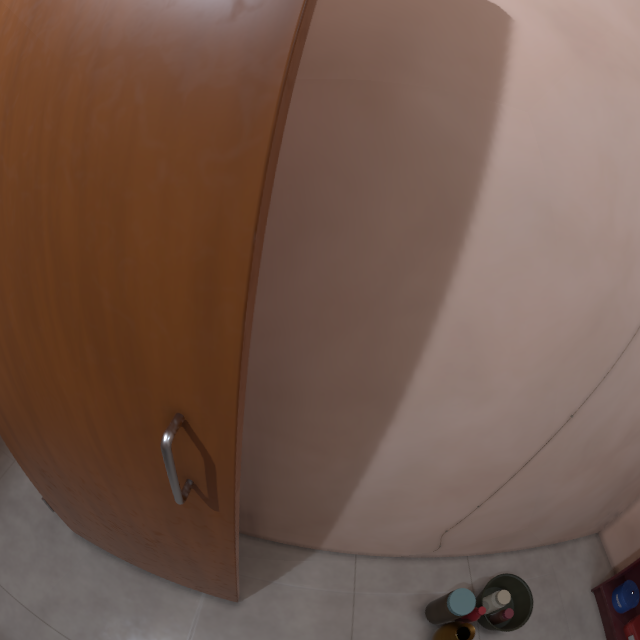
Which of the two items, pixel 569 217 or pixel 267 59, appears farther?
pixel 569 217

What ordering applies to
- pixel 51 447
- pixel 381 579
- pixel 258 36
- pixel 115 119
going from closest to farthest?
1. pixel 258 36
2. pixel 115 119
3. pixel 51 447
4. pixel 381 579

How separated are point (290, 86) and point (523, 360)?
0.707 meters

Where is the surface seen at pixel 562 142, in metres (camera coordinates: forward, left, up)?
(0.394, -0.472, 0.345)

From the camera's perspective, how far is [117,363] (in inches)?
11.29

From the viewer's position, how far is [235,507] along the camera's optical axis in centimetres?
39.4

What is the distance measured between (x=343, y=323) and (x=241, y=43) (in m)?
0.511

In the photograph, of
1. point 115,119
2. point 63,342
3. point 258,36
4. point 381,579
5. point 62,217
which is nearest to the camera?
point 258,36

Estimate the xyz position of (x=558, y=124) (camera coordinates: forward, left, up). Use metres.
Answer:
(0.380, -0.461, 0.378)

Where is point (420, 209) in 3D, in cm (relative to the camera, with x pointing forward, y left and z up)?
(49.8, -17.7, 19.5)

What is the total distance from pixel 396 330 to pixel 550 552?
185.4cm

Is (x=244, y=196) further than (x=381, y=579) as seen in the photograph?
No

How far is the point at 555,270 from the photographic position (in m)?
0.508

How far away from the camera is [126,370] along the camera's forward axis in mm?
289

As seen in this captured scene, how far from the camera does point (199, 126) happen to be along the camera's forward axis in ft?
0.595

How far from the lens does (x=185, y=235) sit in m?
0.219

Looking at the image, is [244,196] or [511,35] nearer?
[244,196]

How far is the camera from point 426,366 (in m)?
0.635

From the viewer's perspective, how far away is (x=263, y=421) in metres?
0.751

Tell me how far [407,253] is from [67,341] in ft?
1.801

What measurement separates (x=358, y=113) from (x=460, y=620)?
5.734 feet

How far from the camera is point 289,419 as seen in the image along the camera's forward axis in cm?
73.8

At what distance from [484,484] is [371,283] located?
79.9 centimetres
